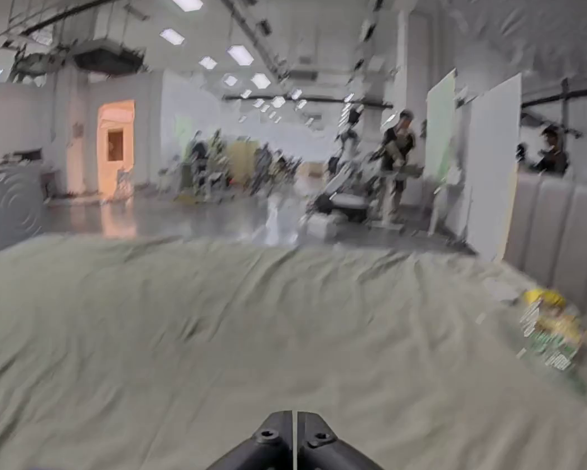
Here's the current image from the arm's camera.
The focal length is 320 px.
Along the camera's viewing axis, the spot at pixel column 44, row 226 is two hundred thirty-one centimetres out.
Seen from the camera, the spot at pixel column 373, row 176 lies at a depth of four hundred nineteen centimetres.
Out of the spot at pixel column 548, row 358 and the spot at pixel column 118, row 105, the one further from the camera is the spot at pixel column 118, row 105.
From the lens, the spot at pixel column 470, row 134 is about three hundred twenty-eight centimetres away.
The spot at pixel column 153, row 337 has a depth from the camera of forty-six centimetres.
